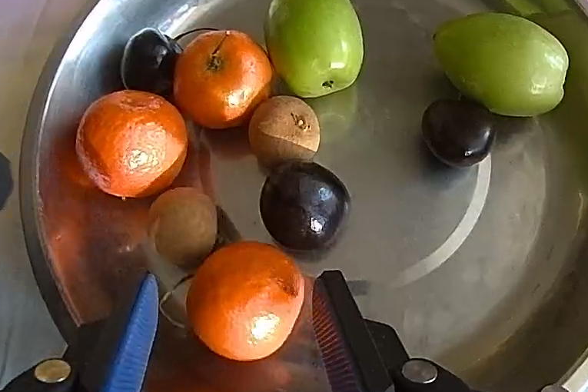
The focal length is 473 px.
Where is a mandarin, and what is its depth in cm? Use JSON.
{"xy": [246, 298], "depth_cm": 12.7}
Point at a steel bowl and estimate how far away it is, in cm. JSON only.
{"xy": [566, 354], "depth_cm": 10.8}
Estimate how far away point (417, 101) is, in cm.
17.4
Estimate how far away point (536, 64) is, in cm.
13.8
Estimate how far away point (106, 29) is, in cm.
18.5
